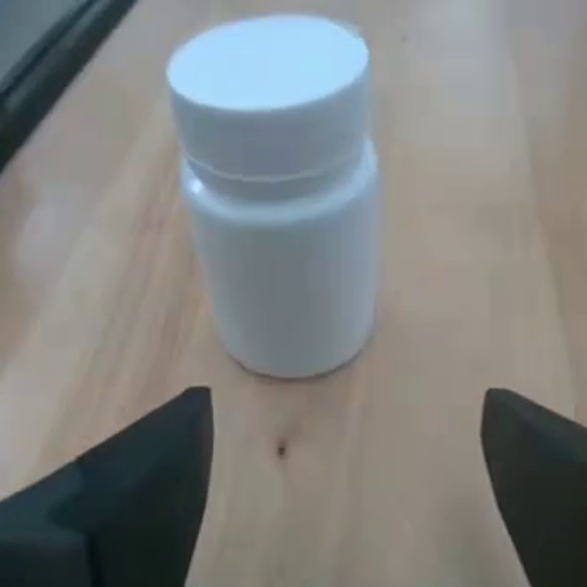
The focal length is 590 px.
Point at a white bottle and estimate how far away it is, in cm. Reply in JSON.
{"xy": [270, 73], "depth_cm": 9.5}
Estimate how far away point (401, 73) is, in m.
0.24
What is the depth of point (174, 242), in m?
0.18
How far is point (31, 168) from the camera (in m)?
0.21
